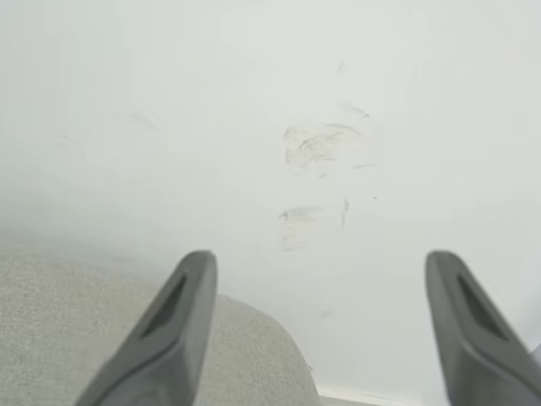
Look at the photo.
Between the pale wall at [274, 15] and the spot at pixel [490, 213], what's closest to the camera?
the pale wall at [274, 15]
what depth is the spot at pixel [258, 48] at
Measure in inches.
20.4 in
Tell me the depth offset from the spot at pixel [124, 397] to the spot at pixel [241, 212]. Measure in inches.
21.2 in
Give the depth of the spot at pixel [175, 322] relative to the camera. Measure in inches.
3.5 in
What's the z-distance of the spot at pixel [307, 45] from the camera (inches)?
20.6 in
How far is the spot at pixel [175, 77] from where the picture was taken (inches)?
20.6 in
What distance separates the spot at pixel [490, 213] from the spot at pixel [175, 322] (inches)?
25.6 in
